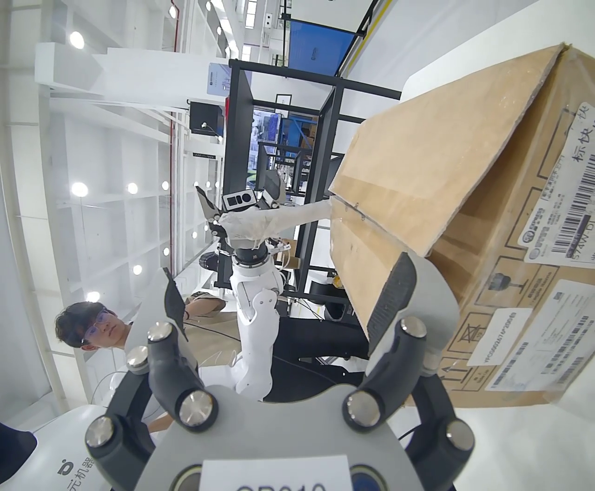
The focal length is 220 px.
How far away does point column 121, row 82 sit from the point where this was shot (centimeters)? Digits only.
303.5

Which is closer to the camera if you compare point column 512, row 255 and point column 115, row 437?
point column 115, row 437

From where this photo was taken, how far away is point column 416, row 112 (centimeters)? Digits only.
19.3

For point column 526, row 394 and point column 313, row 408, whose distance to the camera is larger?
point column 526, row 394

